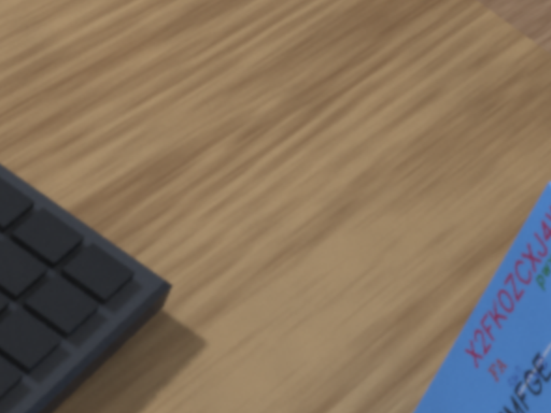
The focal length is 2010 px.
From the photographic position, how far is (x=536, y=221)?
508mm

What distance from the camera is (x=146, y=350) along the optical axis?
23.66 inches

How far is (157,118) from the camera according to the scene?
67.6 centimetres

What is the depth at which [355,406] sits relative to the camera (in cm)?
61.3
